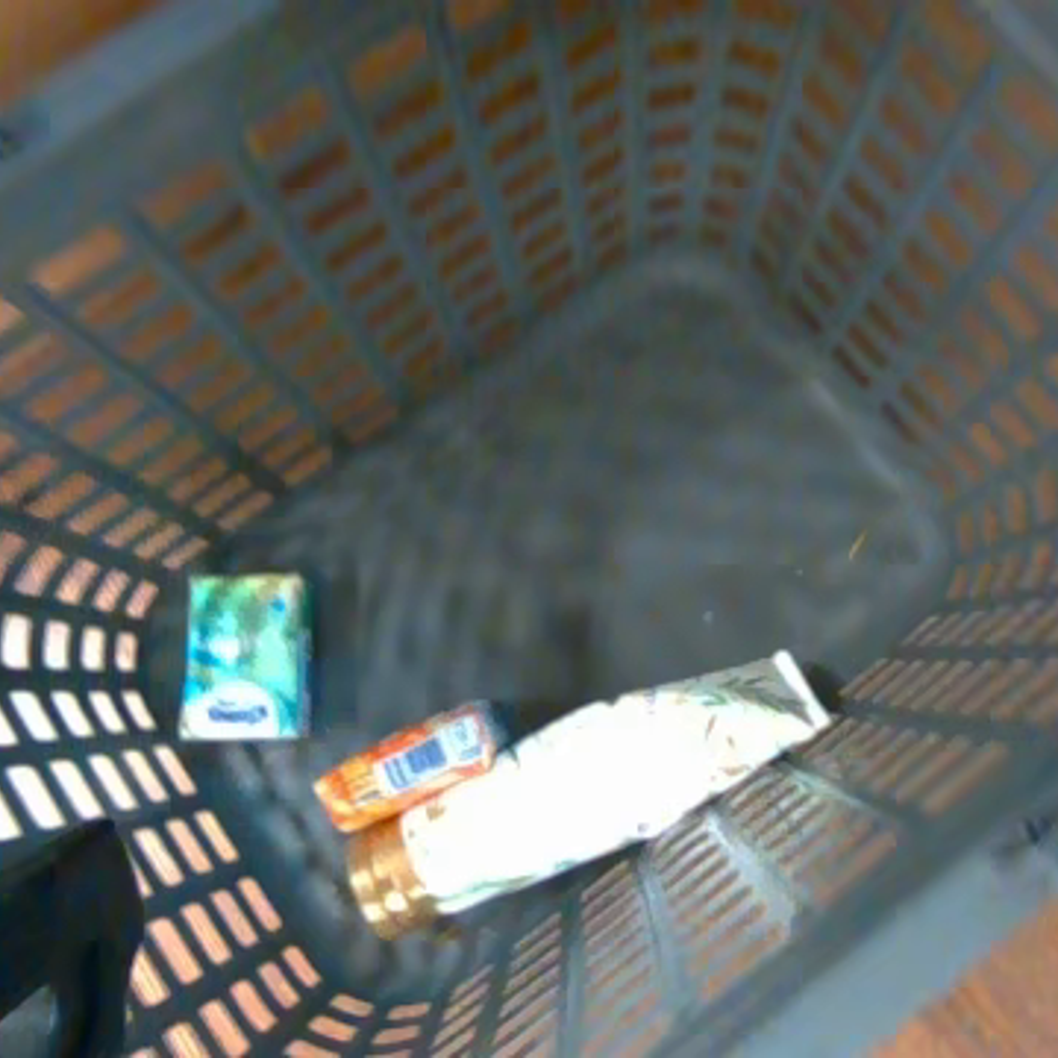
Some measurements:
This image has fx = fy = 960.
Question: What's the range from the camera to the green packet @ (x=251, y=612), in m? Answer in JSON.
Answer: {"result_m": 0.426}

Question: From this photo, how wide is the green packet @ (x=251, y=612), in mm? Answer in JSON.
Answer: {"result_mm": 52}

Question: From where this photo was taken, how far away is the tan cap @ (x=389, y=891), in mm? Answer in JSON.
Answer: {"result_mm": 385}

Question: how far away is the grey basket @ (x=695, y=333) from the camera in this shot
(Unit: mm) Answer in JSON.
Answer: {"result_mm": 479}

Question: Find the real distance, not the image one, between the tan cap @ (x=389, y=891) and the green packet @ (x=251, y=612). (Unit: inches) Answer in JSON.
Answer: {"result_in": 5.4}

